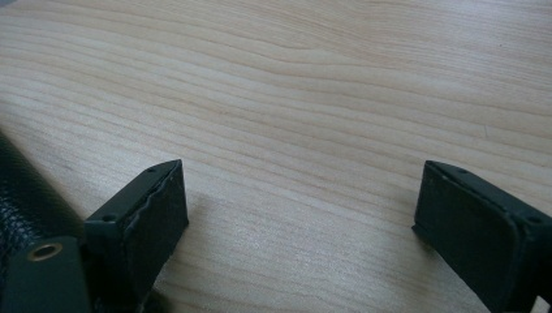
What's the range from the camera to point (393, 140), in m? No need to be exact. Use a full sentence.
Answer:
The depth of point (393, 140) is 0.11 m.
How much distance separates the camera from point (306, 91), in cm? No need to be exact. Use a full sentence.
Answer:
The depth of point (306, 91) is 13 cm.
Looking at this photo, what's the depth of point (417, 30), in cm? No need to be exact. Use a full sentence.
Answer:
The camera sees point (417, 30) at a depth of 14 cm.
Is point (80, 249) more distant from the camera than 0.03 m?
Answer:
Yep.
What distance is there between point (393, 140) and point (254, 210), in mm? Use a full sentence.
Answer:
The vector from point (393, 140) to point (254, 210) has a length of 62 mm.
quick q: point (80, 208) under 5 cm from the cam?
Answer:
Nope.
